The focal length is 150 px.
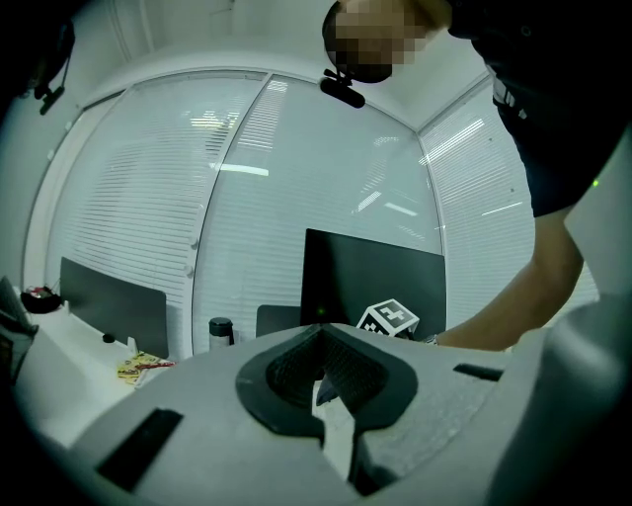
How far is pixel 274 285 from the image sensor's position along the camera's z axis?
1.605ft

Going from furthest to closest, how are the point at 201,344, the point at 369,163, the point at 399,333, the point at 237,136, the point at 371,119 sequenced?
the point at 371,119, the point at 369,163, the point at 237,136, the point at 201,344, the point at 399,333

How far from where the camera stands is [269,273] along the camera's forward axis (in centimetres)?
49.0

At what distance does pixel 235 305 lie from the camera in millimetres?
438

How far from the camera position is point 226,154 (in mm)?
491

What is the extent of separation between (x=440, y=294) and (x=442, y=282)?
0.171ft

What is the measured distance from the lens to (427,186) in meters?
0.866

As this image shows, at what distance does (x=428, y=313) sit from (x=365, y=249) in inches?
14.32

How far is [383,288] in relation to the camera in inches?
15.41

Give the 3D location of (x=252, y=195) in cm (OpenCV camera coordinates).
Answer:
(-23.8, -20.5, 50.8)

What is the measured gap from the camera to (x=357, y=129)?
74.0 cm

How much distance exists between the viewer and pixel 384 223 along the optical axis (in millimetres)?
675

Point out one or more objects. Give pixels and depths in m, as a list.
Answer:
- monitor (385,282): 0.397 m

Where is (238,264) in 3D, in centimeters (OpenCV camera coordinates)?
(-26.0, 4.7, 46.2)

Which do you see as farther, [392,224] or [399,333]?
[392,224]

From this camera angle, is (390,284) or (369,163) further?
(369,163)

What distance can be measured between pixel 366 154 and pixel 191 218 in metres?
0.880

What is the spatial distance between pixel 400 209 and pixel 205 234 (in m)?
0.895
